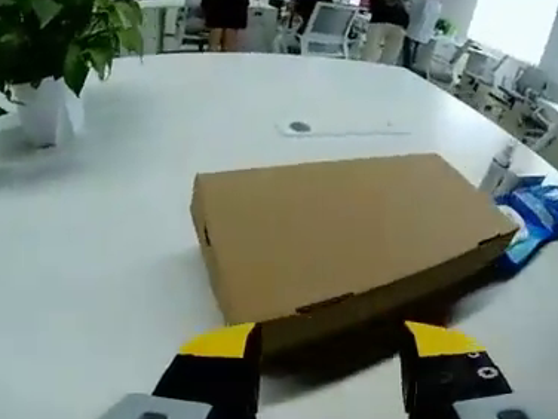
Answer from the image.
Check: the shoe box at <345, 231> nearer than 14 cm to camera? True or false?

false

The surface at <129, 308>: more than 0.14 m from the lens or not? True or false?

true

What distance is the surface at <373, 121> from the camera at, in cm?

around 64.9 cm

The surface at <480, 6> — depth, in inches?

around 154.1 in

